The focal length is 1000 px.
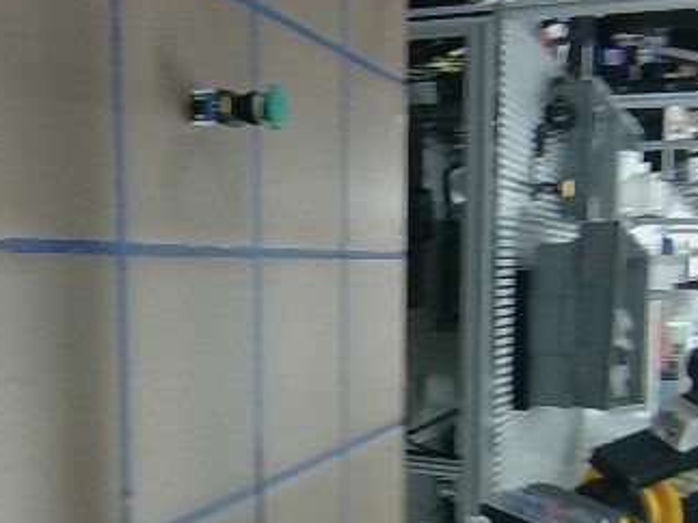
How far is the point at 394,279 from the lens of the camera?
1.395 meters

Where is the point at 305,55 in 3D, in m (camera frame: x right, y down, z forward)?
(-0.047, -0.219, 1.096)

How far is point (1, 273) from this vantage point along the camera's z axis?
64.6 cm

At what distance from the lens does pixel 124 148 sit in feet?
2.553

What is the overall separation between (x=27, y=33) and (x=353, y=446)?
73.8 cm

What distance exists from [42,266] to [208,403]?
0.271 metres

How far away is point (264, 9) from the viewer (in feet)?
3.279

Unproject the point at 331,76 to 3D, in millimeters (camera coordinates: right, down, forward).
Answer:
(-21, -208, 1165)

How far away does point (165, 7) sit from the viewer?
83.6 centimetres

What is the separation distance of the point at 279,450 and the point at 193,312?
0.238 metres

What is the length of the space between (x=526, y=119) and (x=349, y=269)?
3.430ft

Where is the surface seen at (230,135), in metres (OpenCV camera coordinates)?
(-0.111, -0.117, 0.944)

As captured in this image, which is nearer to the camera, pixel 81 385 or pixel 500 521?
pixel 500 521

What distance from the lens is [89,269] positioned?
2.417 ft

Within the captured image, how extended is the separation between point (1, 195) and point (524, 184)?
64.25 inches

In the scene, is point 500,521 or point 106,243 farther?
point 106,243

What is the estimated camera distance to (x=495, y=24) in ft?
6.477

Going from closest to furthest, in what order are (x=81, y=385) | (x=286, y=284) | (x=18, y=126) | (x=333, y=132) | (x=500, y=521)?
1. (x=500, y=521)
2. (x=18, y=126)
3. (x=81, y=385)
4. (x=286, y=284)
5. (x=333, y=132)

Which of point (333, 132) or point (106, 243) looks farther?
point (333, 132)

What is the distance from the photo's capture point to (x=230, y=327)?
0.949 m

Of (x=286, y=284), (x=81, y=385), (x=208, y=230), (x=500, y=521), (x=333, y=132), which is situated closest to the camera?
(x=500, y=521)

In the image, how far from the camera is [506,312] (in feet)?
6.723

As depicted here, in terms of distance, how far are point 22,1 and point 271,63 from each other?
377 mm
